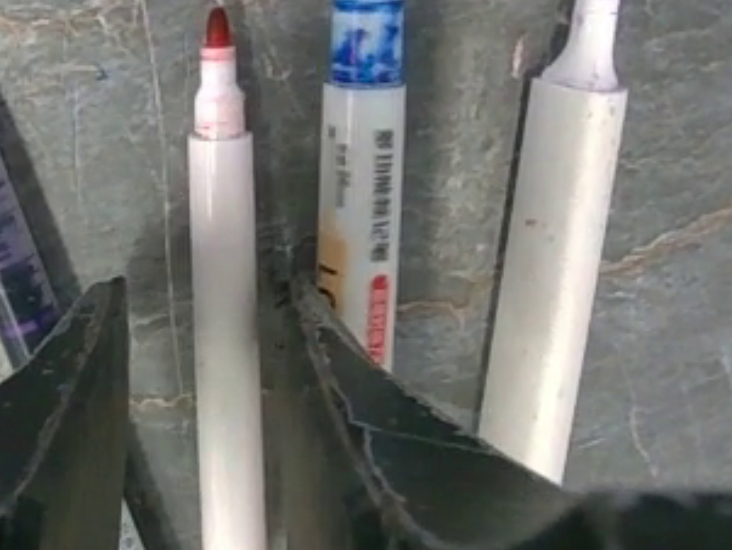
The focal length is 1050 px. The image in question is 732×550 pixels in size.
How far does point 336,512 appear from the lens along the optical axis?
8.2cm

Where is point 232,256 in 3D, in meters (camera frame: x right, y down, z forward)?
(-0.019, -0.003, 0.147)

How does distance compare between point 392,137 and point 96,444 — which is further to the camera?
point 392,137

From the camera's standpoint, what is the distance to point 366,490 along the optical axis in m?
0.079

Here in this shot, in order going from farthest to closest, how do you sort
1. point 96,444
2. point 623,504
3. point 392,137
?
point 392,137
point 96,444
point 623,504

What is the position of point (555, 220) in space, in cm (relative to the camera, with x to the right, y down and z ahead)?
(2.5, -0.8, 14.7)

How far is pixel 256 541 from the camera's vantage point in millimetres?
165

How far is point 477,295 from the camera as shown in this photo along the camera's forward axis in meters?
0.159

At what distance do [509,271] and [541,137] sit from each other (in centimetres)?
2.0

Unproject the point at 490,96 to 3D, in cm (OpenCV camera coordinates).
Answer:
(1.7, -2.5, 14.9)

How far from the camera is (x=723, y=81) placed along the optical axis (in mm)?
151

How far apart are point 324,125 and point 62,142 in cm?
3.8

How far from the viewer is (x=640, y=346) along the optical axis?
163mm

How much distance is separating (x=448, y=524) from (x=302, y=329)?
0.053 m

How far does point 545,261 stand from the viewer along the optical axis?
0.490 feet

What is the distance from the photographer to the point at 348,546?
7.5cm

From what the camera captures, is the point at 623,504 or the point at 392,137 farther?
the point at 392,137

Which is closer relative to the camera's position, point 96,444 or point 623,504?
point 623,504

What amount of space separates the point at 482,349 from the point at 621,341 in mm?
20

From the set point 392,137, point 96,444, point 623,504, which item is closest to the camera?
point 623,504

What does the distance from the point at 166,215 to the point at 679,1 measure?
0.077 metres

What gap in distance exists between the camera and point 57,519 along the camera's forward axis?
0.080 meters

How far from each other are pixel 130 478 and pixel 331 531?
0.287 feet
